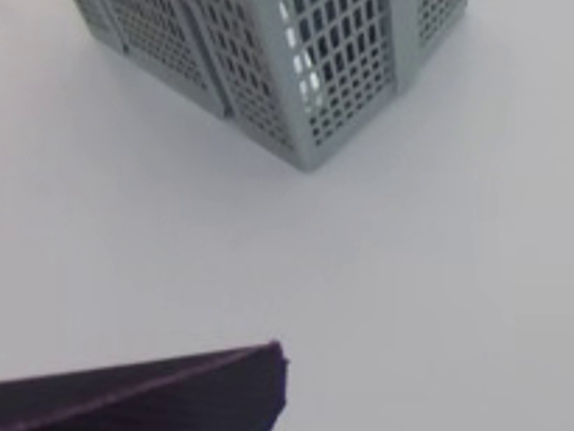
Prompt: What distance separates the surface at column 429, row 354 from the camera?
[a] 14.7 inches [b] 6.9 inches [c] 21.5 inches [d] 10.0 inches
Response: [d] 10.0 inches

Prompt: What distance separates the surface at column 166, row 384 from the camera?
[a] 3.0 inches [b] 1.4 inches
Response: [a] 3.0 inches

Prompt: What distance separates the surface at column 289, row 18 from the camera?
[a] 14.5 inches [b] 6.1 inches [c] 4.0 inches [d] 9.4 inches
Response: [d] 9.4 inches

